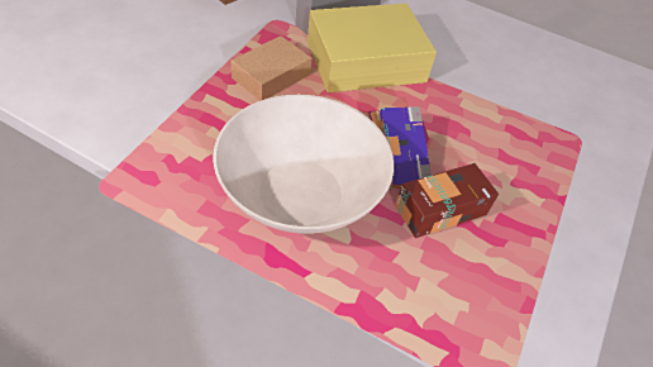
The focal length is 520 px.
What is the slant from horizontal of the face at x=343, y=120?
about 61 deg
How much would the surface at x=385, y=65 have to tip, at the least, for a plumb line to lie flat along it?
about 0 deg
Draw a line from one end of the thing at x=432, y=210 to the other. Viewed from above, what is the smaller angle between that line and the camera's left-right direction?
about 24 deg
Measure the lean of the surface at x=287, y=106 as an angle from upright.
about 25 deg
